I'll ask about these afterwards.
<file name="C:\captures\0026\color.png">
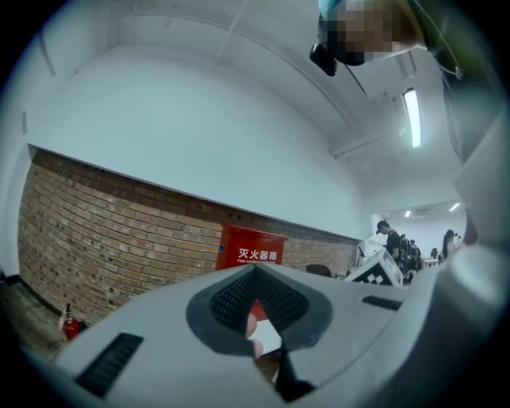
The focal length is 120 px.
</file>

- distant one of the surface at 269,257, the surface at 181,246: the surface at 181,246
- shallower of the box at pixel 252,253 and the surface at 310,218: the box at pixel 252,253
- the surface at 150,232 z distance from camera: 66.6 centimeters
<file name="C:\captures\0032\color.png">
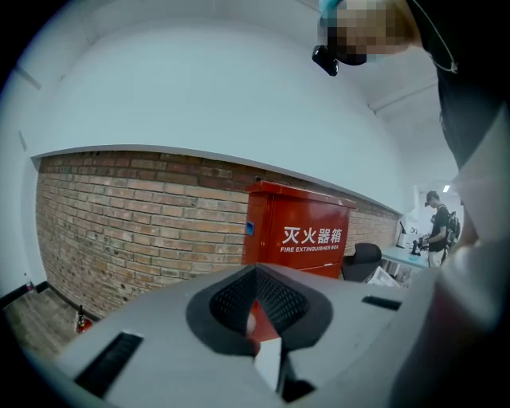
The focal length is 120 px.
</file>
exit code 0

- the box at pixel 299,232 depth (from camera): 30.1 centimeters
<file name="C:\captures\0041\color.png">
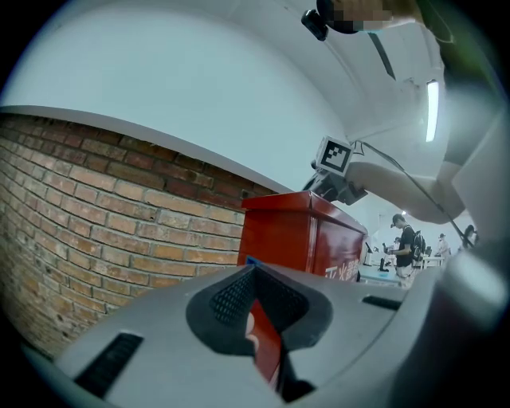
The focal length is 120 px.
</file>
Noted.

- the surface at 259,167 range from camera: 43.7 centimeters
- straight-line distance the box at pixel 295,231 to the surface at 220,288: 12.5 centimeters
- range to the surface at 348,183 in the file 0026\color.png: 207.7 centimeters
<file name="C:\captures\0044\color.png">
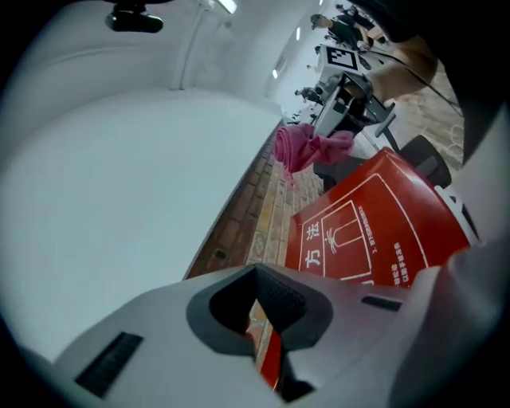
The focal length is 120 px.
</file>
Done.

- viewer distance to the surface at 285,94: 260.5 centimeters
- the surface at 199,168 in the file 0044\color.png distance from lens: 35.4 centimeters
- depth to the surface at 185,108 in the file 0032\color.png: 43.7 centimeters
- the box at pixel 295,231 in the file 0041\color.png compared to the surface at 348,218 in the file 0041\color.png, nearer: the box at pixel 295,231 in the file 0041\color.png
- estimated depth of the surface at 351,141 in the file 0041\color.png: 153.4 centimeters
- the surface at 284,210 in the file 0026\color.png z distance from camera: 108.2 centimeters
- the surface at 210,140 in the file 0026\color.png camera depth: 82.4 centimeters
